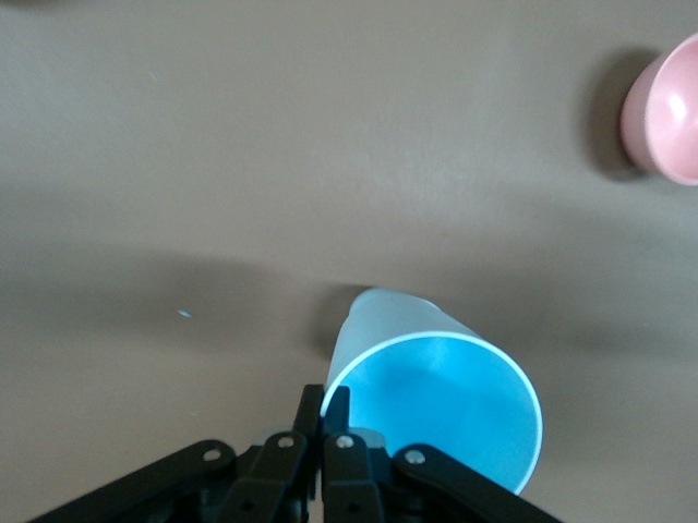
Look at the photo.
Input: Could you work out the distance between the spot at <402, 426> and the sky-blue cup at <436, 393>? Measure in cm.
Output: 2.4 cm
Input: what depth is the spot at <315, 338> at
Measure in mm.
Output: 397 mm
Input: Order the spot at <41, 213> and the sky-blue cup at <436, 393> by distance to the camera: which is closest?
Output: The sky-blue cup at <436, 393>
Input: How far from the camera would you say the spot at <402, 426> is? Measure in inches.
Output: 8.2 in
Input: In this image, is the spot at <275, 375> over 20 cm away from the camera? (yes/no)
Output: Yes
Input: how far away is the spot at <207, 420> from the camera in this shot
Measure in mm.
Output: 388 mm
